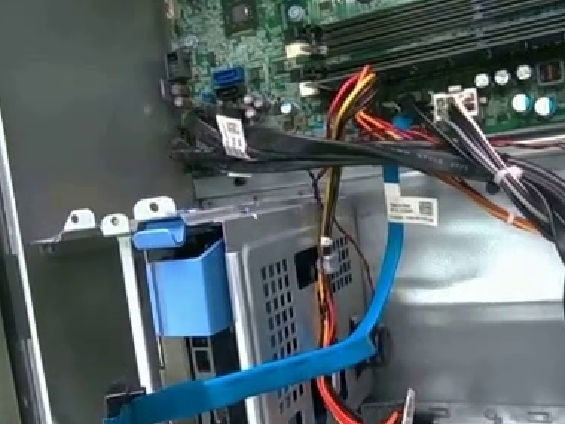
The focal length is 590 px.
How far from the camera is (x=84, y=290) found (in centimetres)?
25.7

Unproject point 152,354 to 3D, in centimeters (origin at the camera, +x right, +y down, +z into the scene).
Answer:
(-4.7, 5.1, 20.9)

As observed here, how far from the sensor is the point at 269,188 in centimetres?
34.4

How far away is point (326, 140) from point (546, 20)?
0.374ft

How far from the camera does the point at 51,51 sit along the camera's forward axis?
24.9 centimetres

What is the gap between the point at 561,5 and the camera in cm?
26.5

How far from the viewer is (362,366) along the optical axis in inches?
11.91

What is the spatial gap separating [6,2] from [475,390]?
287mm

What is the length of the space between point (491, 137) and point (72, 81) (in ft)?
0.644

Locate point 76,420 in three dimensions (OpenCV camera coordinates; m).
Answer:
(-0.084, 0.085, 0.233)

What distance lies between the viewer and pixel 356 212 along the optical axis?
1.081 ft

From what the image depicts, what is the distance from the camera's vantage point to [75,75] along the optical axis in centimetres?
26.5

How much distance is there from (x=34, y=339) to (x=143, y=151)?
13.0 cm

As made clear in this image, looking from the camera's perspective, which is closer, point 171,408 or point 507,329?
point 171,408

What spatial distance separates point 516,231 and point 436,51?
0.097 meters

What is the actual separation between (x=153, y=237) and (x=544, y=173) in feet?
0.478

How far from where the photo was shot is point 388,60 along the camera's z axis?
0.294 meters

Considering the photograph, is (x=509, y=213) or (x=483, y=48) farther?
(x=509, y=213)

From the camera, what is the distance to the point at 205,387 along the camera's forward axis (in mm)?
143

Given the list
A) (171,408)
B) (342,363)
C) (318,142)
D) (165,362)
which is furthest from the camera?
(318,142)

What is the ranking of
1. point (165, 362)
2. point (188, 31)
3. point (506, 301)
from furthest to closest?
point (188, 31) > point (506, 301) > point (165, 362)

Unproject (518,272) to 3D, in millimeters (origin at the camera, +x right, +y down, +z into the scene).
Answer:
(118, 31, 300)

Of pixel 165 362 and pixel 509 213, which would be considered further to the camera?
pixel 509 213
